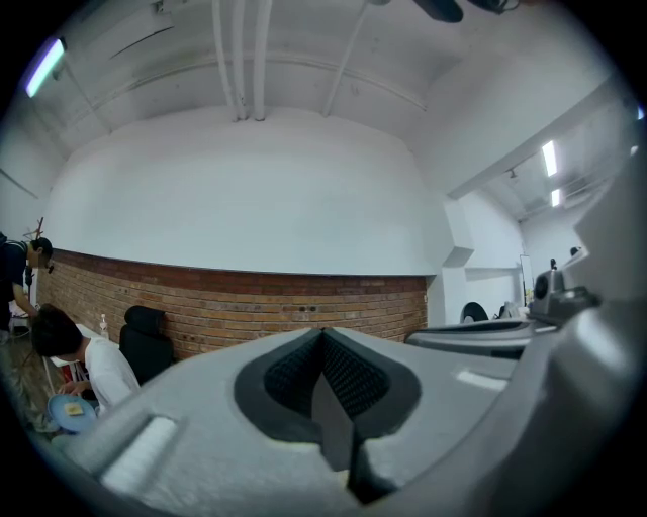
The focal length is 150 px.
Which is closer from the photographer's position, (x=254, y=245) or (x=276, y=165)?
(x=254, y=245)

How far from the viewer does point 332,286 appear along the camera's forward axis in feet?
3.48

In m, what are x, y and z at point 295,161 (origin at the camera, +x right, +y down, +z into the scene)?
(-0.222, -0.752, 1.066)

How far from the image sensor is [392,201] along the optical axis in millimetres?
1238

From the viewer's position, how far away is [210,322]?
80.5 centimetres

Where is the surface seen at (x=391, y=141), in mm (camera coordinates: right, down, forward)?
(810, -1391, 1491)

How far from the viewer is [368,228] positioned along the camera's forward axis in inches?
43.43

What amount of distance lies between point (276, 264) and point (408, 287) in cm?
112.0

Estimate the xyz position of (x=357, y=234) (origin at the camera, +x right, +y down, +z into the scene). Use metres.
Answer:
(0.235, -0.160, 1.065)

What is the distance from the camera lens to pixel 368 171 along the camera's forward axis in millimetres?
1244

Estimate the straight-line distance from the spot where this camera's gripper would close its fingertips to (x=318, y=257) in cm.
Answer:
84.9

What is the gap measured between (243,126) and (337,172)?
96.3cm

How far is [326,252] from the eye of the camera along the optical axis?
0.98 metres

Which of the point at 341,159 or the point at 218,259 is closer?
the point at 218,259

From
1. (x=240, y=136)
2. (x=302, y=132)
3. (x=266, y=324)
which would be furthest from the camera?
(x=302, y=132)

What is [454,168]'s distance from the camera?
105.1 cm

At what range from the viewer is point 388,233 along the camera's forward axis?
1147 mm

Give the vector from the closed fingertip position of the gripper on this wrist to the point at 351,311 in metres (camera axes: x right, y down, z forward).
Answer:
(0.187, 0.341, 0.951)

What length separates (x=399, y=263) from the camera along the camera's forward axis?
1.12m

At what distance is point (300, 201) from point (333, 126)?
1.02m

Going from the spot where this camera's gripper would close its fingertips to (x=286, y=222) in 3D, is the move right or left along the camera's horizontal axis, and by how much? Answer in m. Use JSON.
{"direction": "left", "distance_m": 0.249}

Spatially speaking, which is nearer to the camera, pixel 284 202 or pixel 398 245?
pixel 284 202

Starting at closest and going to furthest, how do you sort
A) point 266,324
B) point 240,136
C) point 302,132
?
point 266,324 < point 240,136 < point 302,132

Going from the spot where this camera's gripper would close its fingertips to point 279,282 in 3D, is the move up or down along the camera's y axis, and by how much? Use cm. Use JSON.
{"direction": "down", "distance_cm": 11.1}

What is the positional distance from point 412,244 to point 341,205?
70.1 centimetres

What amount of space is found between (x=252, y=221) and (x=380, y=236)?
0.91 metres

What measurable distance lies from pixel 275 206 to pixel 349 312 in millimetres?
895
